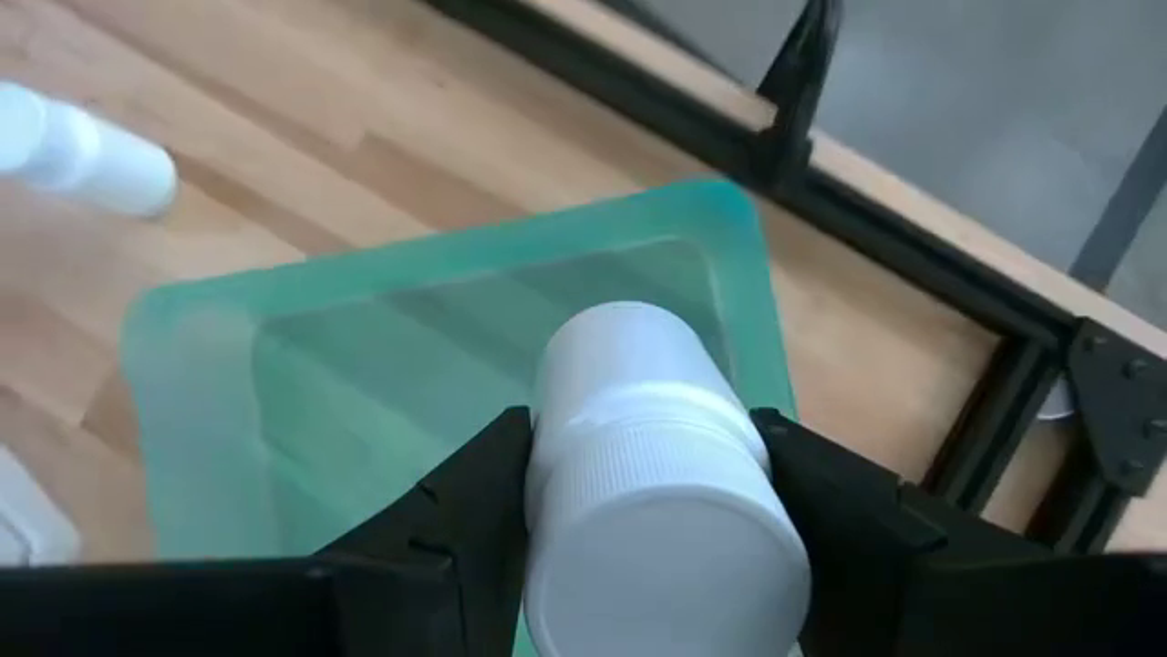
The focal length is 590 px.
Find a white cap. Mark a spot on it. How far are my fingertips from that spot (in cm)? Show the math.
Where the fingertips would meet: pixel (651, 430), depth ≈ 10.9 cm
White cap: pixel (670, 568), depth ≈ 6.8 cm
Ahead = object depth - fingertip depth = 6.8 - 10.9 = -4.1 cm
Right of the fingertips ≈ -0.2 cm
Down from the fingertips ≈ 0.9 cm
Distance = √(ahead² + right² + down²) = √((-4.1)² + (-0.2)² + 0.9²) = 4.2 cm
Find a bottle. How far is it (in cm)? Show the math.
Location: (70, 154)
Edges: (66, 196), (95, 117)
Span in the image = √((95 - 66)² + (196 - 117)²) = 84 px
Real span ≈ 3.6 cm
Distance = focal length × real span / span in the image = 590 × 3.6 / 84 = 25.3 cm
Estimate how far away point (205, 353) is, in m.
0.289
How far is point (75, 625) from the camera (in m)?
0.035
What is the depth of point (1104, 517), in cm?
26.0
